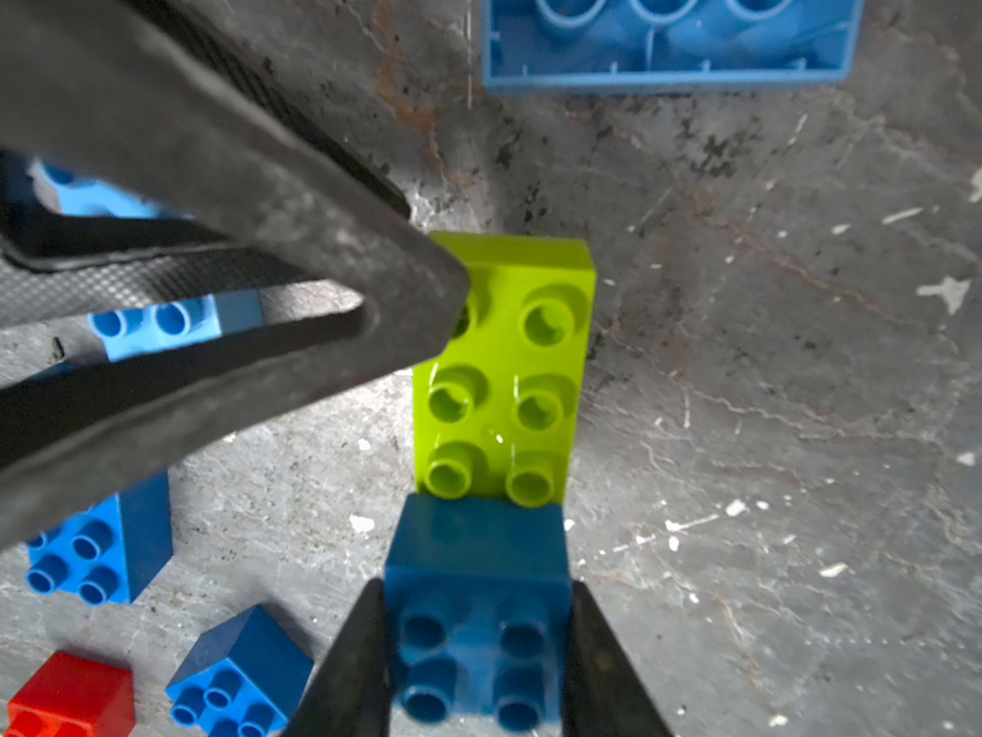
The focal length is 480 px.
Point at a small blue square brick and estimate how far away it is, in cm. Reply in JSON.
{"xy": [477, 566], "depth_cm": 8.1}
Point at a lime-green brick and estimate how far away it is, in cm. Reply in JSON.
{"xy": [497, 394], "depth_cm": 8.8}
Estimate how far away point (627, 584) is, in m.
0.152
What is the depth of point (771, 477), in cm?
13.6
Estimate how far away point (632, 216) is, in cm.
11.7
